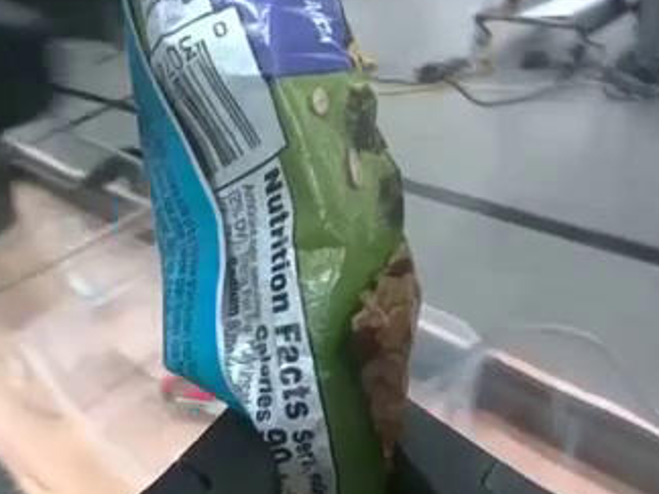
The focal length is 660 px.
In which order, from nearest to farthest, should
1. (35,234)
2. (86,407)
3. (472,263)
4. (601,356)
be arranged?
(86,407) < (35,234) < (601,356) < (472,263)

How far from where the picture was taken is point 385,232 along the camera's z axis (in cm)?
8.4

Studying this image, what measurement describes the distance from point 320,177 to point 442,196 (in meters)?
2.257

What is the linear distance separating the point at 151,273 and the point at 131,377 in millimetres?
115

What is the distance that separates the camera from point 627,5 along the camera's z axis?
3251 millimetres

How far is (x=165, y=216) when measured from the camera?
0.296 ft

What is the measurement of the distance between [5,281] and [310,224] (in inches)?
20.24

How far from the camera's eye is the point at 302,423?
3.12 inches

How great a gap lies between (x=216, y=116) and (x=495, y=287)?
1.832 meters

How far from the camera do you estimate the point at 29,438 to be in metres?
0.372

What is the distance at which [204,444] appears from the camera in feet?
0.257

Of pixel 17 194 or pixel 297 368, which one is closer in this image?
pixel 297 368

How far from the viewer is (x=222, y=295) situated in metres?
0.084

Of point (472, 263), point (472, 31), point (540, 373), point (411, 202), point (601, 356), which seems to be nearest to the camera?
point (540, 373)

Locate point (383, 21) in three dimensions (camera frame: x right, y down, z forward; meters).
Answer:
(0.285, -1.260, 3.866)

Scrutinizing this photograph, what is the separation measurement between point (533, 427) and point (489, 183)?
205.4cm

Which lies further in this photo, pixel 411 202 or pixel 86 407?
pixel 411 202

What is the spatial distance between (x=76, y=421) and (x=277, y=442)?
34.4cm

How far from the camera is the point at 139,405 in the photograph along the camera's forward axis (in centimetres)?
38.5

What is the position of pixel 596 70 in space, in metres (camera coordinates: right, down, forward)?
(1.124, -0.747, 3.020)

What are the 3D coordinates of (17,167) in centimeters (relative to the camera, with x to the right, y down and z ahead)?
(-31.9, -8.1, 64.9)

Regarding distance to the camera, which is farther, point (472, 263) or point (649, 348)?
point (472, 263)

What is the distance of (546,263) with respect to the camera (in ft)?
6.284
